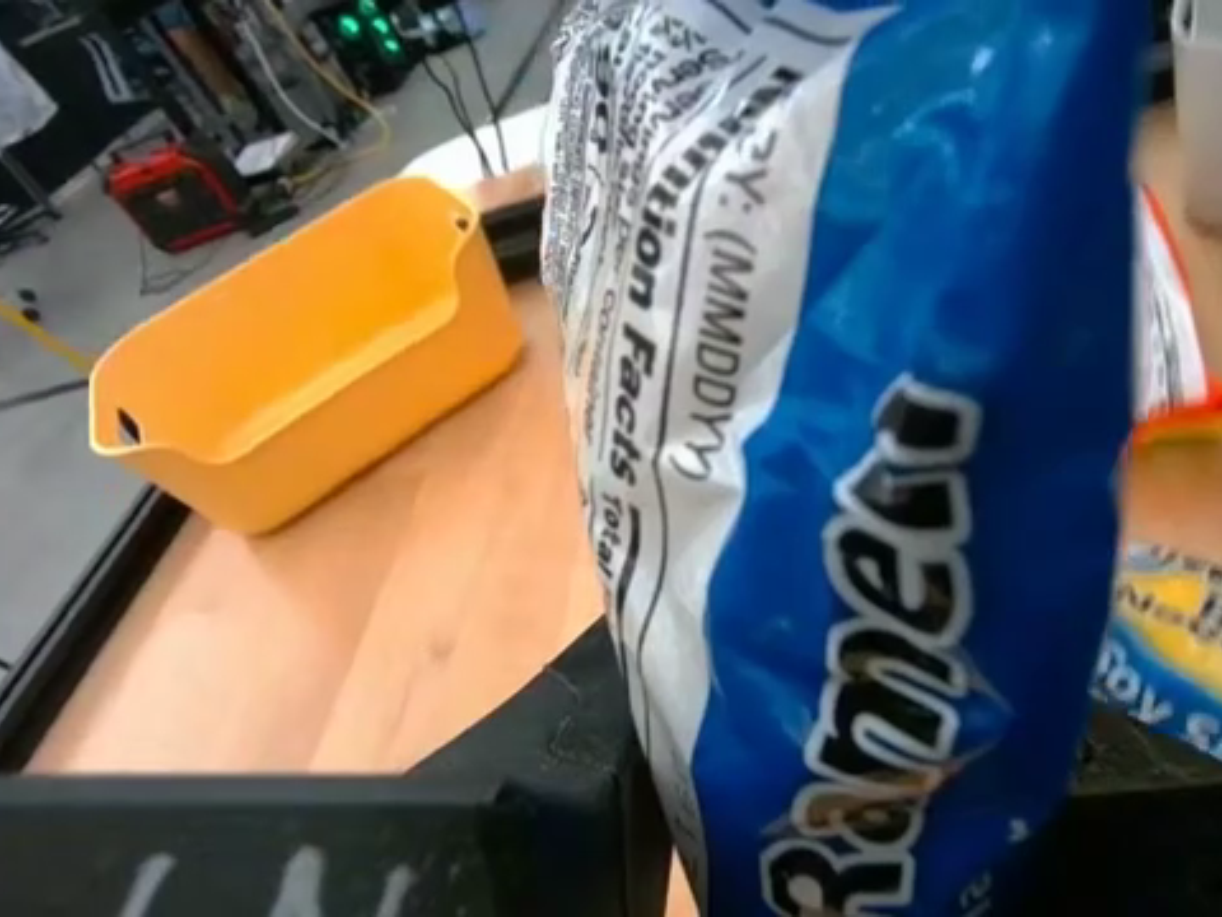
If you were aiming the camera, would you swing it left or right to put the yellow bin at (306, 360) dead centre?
left
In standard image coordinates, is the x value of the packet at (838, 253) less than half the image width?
no
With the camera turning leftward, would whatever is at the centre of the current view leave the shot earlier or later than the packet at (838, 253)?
later
